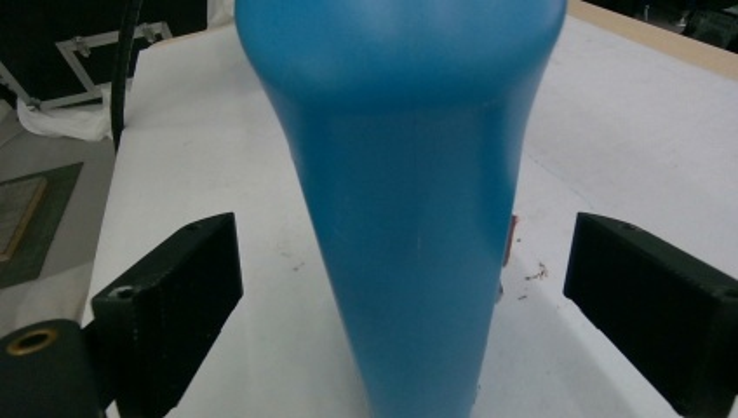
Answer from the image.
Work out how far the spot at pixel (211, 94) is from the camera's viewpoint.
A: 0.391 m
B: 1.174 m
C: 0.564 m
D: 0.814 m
A

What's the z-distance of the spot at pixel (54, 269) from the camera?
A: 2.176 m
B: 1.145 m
B

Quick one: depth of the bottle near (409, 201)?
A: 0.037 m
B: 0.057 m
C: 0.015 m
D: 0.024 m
B

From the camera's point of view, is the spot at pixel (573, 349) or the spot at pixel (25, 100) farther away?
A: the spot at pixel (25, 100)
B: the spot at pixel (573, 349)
A

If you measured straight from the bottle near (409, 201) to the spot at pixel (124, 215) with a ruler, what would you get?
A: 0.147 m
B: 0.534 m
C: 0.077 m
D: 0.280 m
D

